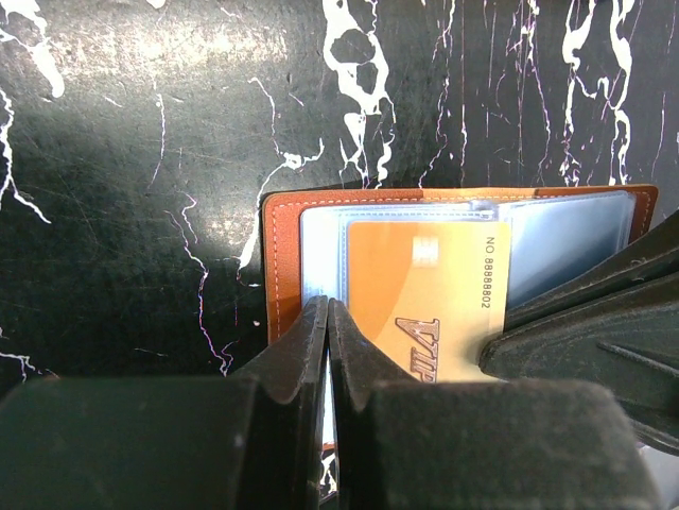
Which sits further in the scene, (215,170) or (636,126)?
(636,126)

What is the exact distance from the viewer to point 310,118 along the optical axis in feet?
0.450

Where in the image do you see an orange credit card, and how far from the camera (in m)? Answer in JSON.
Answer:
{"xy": [424, 304], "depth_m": 0.147}

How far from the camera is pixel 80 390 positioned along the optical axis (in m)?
0.033

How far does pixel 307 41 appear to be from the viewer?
130mm

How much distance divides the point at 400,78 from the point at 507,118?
0.211 ft

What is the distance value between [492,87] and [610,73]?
94 millimetres

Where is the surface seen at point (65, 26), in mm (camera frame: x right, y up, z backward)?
(-64, 56, -99)

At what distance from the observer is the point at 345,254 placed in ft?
0.475

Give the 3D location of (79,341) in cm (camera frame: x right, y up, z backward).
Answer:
(-7.2, -2.4, -11.7)

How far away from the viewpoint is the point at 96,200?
0.111 meters

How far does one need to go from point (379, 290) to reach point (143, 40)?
4.06 inches

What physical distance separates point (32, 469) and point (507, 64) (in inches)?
8.00

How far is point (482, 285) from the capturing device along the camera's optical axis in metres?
0.142

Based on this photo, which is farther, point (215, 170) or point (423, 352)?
point (423, 352)

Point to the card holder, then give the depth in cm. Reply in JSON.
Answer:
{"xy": [284, 250], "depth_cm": 14.1}

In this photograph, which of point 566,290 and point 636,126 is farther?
point 636,126

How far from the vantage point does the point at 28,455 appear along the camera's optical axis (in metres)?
0.030

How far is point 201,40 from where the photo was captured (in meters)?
0.115
